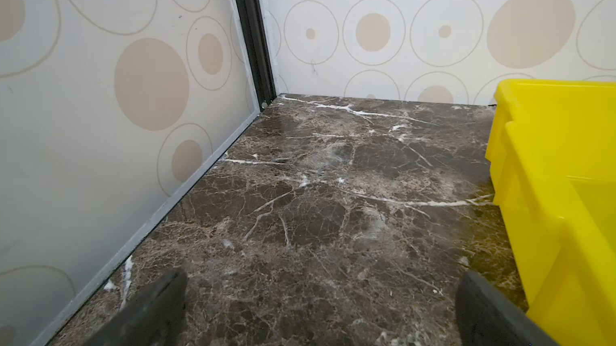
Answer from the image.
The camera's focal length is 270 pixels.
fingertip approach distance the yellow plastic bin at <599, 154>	157 mm
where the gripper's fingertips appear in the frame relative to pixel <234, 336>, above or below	above
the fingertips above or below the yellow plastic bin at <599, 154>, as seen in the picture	below
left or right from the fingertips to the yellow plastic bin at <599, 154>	right
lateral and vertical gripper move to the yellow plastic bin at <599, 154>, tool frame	268 mm right; 44 mm down
